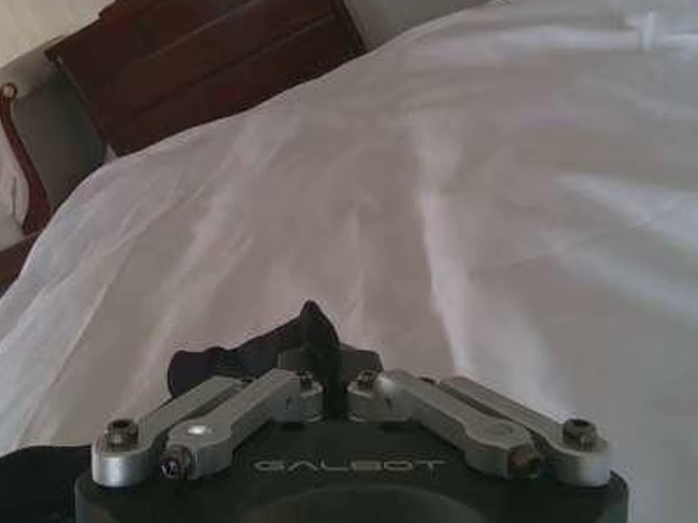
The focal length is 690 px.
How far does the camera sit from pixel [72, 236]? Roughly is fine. roughly 42 in
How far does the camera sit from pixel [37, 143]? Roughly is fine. roughly 103 in
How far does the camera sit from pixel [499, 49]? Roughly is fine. roughly 36 in
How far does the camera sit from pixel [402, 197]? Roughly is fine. roughly 26 in
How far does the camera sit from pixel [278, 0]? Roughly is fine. roughly 99 in
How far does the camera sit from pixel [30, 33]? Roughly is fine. roughly 118 in
